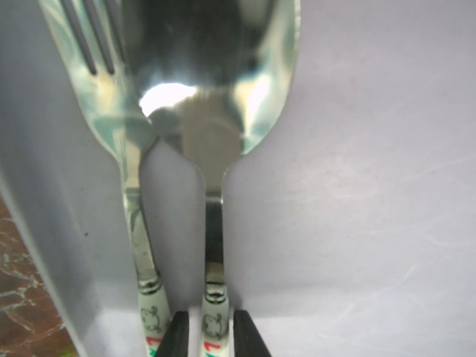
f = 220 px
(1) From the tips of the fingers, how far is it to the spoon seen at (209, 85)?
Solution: ~8.6 centimeters
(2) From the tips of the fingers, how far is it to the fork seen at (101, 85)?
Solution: ~9.1 centimeters
